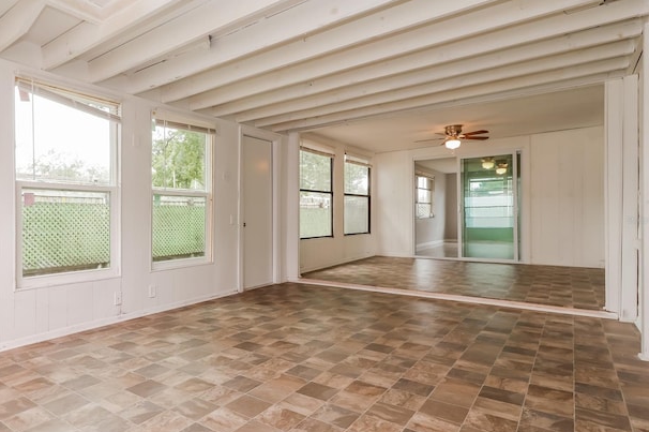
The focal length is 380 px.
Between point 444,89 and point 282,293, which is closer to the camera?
point 444,89

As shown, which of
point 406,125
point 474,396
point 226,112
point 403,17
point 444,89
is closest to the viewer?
point 474,396

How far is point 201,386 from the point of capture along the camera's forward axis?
2.36m

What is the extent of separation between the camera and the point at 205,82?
12.6 ft

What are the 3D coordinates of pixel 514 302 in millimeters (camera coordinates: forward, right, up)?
(4383, 2223, -1016)

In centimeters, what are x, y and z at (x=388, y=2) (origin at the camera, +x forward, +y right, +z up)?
(235, 40, 132)

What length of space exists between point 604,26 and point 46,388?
15.4 feet

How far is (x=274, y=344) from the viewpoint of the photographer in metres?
3.14

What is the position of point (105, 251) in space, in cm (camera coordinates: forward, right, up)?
(378, -221, -36)

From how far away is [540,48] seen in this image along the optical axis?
10.3 feet

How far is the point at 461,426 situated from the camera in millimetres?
1893

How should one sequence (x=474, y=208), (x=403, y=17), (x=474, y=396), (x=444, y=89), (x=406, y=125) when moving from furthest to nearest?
(x=474, y=208)
(x=406, y=125)
(x=444, y=89)
(x=403, y=17)
(x=474, y=396)

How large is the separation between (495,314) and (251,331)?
8.46 feet

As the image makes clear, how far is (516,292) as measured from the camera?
5.01m

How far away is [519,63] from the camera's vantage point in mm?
3506

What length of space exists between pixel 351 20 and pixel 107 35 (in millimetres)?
1755

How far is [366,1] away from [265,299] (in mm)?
3615

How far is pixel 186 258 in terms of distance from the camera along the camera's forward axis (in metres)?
4.65

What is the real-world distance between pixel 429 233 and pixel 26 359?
34.1 ft

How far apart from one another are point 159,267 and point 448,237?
1097 centimetres

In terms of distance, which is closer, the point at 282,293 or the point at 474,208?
the point at 282,293

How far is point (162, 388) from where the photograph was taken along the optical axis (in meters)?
2.33

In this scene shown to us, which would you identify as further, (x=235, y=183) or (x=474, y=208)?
(x=474, y=208)
